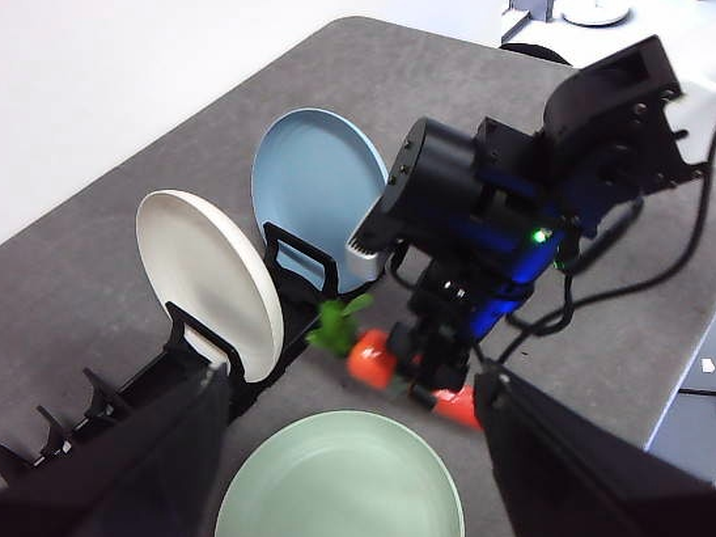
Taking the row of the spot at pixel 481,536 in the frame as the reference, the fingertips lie above it.
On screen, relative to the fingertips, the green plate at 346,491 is lower.
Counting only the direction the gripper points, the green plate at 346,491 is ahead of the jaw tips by 301mm.
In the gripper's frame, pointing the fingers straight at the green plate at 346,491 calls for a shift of 7mm left and 299mm down.
